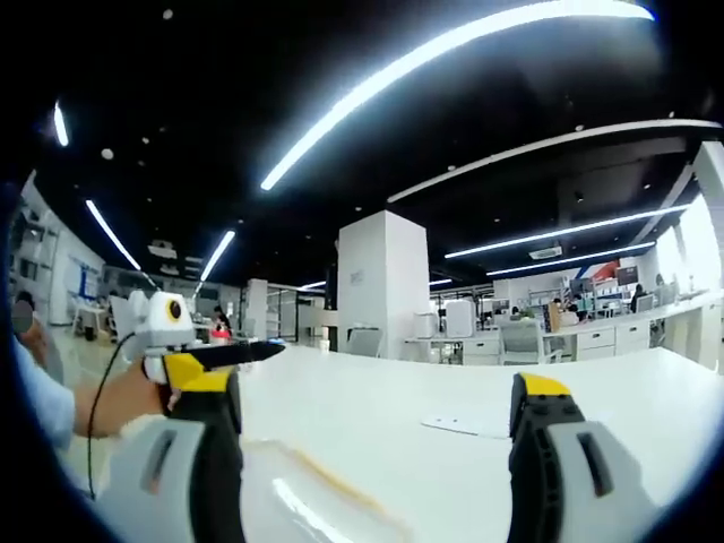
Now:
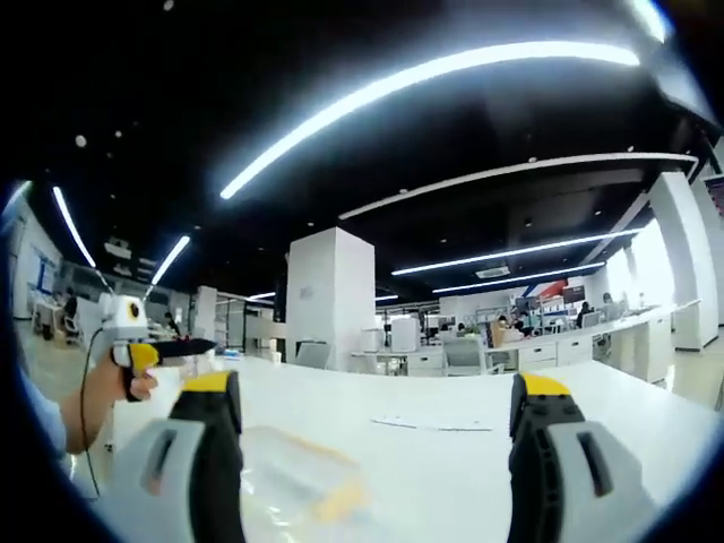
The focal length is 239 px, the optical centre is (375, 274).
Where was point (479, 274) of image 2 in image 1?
[532, 255]
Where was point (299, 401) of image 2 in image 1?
[339, 397]
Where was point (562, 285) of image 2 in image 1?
[615, 266]
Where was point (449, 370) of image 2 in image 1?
[506, 357]
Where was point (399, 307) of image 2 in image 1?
[453, 291]
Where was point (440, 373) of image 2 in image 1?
[496, 361]
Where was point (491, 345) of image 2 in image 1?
[549, 330]
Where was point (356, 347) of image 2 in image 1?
[410, 333]
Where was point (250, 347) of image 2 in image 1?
[303, 336]
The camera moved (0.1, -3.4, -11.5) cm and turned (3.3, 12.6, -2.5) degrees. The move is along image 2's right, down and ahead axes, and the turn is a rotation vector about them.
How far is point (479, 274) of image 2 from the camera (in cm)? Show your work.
Match in image 1: (532, 255)
Lens distortion: too large to triangulate
Depth ≈ 559.3 cm
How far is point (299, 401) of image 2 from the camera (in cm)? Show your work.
Match in image 1: (339, 397)
Lens distortion: too large to triangulate
Depth ≈ 67.4 cm
